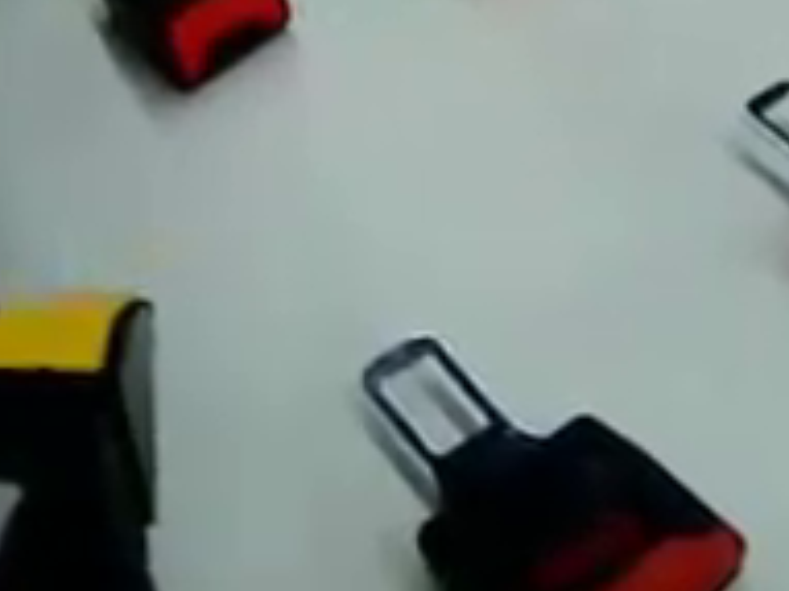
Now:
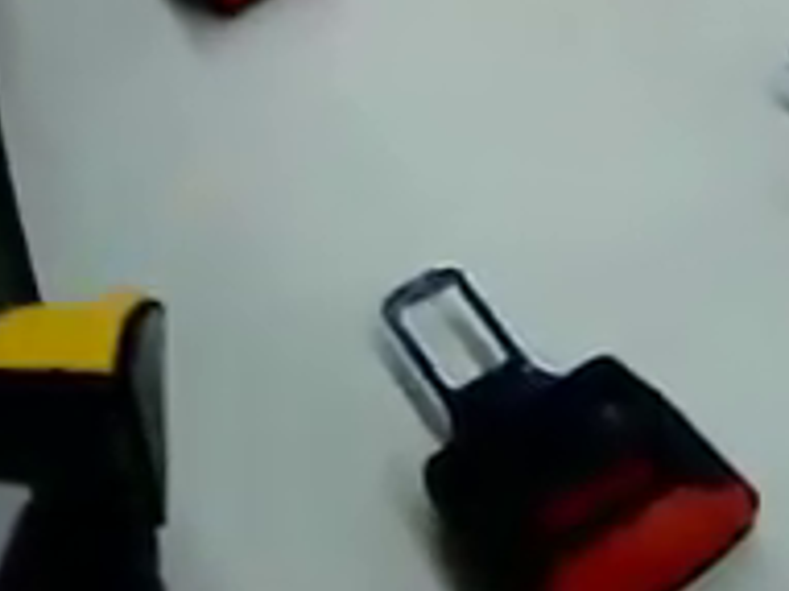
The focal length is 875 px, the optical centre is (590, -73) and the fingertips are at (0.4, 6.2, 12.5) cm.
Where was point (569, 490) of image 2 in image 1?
[560, 549]
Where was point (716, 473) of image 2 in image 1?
[703, 521]
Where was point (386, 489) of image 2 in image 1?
[380, 559]
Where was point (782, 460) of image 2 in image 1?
[766, 507]
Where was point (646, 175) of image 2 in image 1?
[609, 234]
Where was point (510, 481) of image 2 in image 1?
[501, 544]
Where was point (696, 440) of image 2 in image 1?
[680, 491]
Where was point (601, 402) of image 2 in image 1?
[584, 460]
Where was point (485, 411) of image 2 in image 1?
[471, 476]
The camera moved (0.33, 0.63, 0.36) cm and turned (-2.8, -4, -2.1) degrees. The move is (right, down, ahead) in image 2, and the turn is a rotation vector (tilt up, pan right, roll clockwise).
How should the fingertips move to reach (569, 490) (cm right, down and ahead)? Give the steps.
Match in image 1: (560, 549)
Lens distortion: too large to triangulate
Estimated depth: about 13.0 cm
Right of the camera: about -0.4 cm
Down from the camera: about 9.9 cm
From the fingertips = (right, down, depth) - fingertips = (-0.4, 9.9, 13.0) - (0.4, 6.2, 12.5) = (-0.8, 3.7, 0.5) cm
Between the fingers? no
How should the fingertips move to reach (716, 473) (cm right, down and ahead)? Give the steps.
Match in image 1: (703, 521)
Lens distortion: too large to triangulate
Estimated depth: about 13.3 cm
Right of the camera: about 2.2 cm
Down from the camera: about 9.7 cm
From the fingertips = (right, down, depth) - fingertips = (2.2, 9.7, 13.3) - (0.4, 6.2, 12.5) = (1.8, 3.5, 0.8) cm
Between the fingers? no
